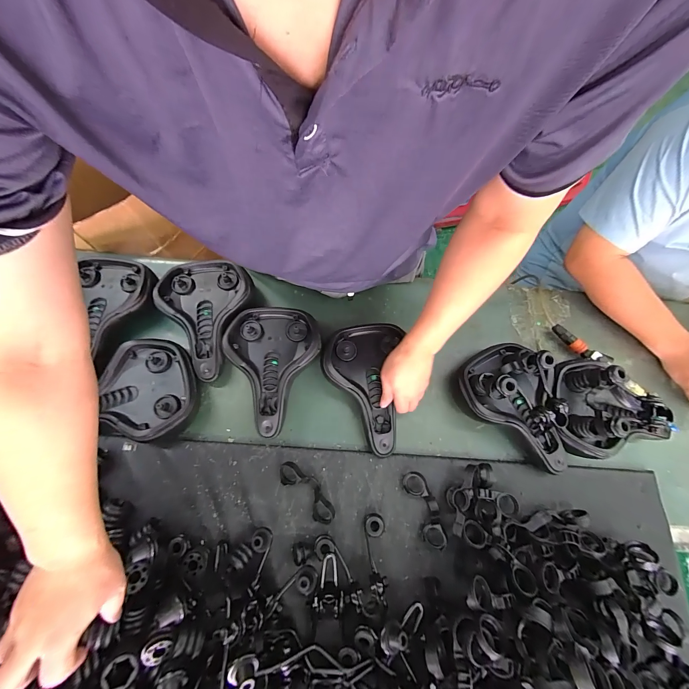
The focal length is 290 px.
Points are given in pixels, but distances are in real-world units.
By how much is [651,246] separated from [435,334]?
0.63 m

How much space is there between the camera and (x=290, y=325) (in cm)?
59.5

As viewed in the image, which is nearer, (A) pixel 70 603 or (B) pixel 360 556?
(A) pixel 70 603

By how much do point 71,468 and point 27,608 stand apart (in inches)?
6.69

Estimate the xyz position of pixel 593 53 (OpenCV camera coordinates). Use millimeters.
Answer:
(128, -149, 149)

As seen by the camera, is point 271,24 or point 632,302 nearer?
point 271,24

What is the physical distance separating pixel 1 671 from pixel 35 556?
11.4 centimetres

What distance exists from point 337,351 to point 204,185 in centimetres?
38.2

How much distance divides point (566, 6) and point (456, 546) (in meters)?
0.63

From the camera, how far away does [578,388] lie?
581 mm

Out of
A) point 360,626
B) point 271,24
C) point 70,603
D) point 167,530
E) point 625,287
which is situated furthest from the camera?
point 625,287

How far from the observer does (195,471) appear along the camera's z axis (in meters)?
0.53

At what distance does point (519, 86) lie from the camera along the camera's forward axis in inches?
6.68

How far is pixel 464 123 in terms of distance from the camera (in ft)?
0.64

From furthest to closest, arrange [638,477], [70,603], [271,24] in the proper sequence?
[638,477] > [70,603] > [271,24]

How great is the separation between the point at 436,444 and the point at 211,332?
0.50 meters

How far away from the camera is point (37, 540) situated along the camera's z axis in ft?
0.94

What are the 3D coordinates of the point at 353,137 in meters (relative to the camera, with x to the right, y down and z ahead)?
(0.007, -0.150, 0.211)

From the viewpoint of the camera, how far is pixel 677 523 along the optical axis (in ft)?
1.81

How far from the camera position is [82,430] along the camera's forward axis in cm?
28.6

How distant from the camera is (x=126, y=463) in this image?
0.52 meters

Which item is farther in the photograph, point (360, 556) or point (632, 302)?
point (632, 302)

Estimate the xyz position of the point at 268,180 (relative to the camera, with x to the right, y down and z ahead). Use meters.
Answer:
(-0.065, -0.140, 0.250)
